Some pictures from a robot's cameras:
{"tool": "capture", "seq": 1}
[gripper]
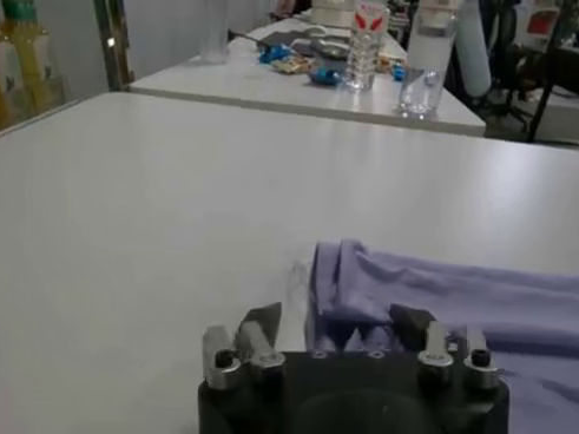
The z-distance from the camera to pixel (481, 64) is 198.0 cm.
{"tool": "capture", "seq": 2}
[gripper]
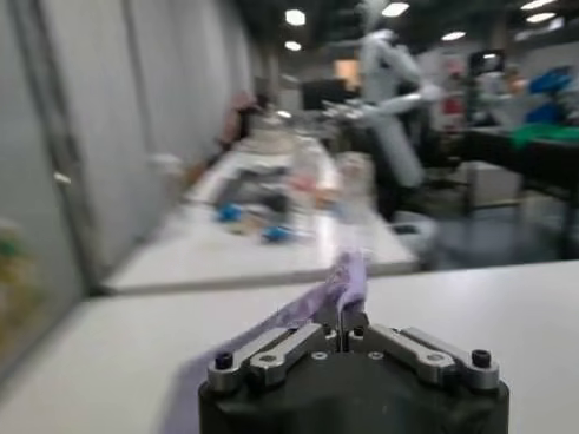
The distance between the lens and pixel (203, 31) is 505.3 cm.
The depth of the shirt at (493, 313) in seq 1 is 25.7 cm.
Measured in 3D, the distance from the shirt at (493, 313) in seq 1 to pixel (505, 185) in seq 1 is 20.9 cm.
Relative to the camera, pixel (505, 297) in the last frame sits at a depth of 57.8 cm.
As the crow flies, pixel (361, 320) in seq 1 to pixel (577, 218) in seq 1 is 26.7 cm.
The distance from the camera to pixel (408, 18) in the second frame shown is 691.3 cm.
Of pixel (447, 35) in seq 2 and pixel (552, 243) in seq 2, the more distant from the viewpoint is pixel (447, 35) in seq 2.
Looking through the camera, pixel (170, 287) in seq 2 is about 73.8 cm away.
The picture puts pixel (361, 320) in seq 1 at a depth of 24.6 cm.
